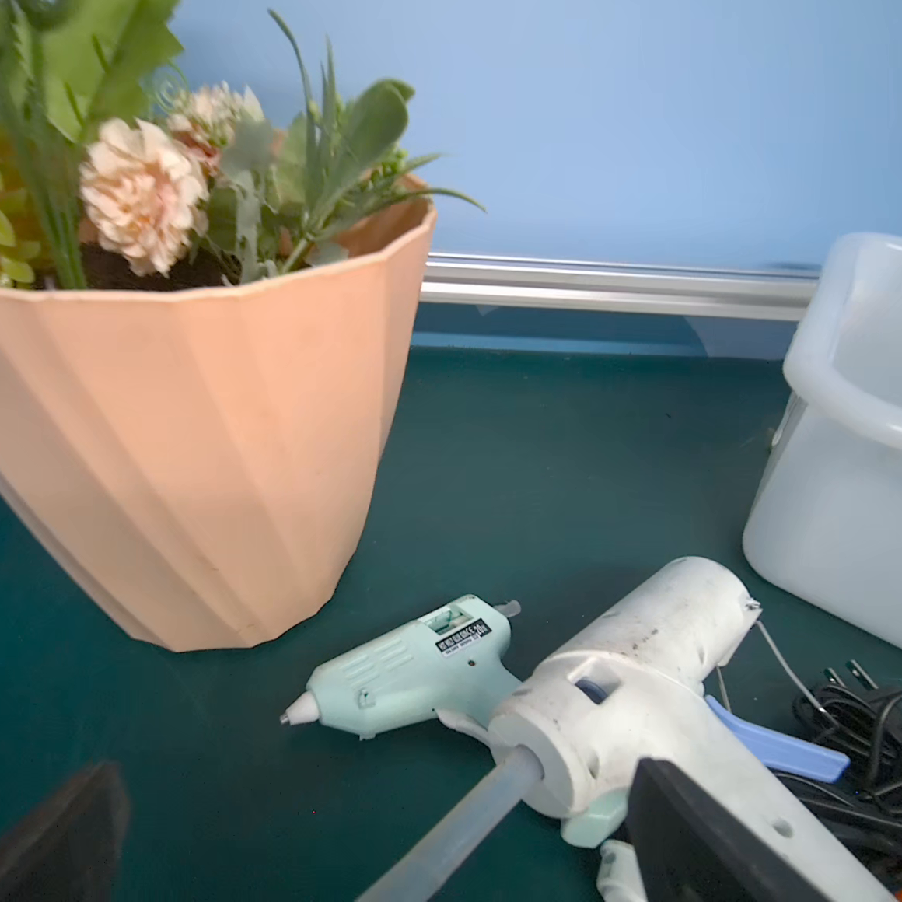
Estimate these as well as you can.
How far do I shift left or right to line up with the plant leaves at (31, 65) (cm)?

9.3 centimetres to the left.

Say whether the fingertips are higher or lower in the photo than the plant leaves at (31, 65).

Lower.

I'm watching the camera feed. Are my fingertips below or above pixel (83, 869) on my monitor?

Above.

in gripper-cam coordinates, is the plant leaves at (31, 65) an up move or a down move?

Up.

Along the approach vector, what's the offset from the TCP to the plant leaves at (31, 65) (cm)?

About 10.8 centimetres.

